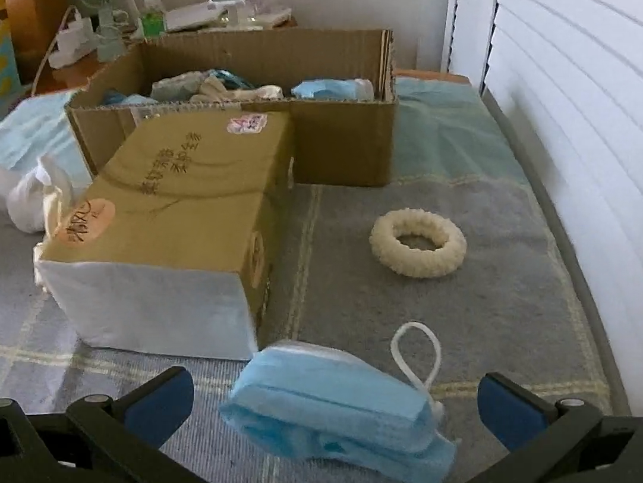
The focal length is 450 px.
[request] Tell me how wide the cream scrunchie is.
[reply] 47 mm.
[request] how far apart the blue paper face mask near column 304, row 401 and the cream scrunchie near column 410, row 262
[reply] 96 mm.
